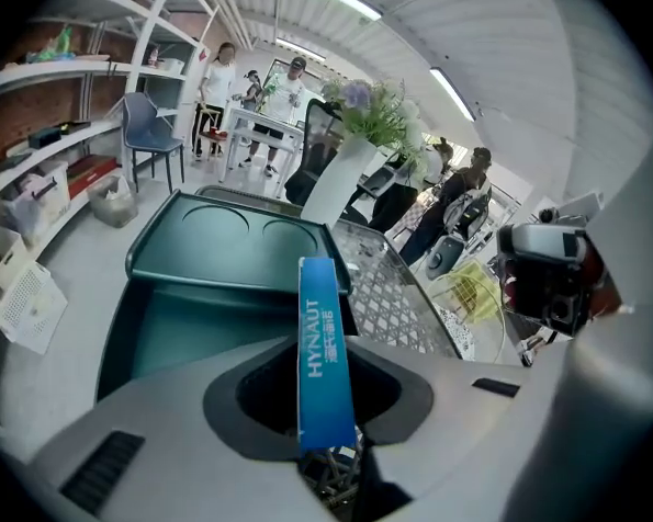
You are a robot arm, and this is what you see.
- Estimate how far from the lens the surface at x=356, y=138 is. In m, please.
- 0.275 m
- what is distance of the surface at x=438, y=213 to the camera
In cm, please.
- 123.4 cm
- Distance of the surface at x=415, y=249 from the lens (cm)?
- 148.2 cm
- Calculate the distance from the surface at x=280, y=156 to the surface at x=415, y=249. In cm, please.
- 266.2 cm
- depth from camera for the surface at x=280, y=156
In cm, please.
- 257.9 cm
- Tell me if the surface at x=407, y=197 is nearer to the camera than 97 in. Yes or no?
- yes
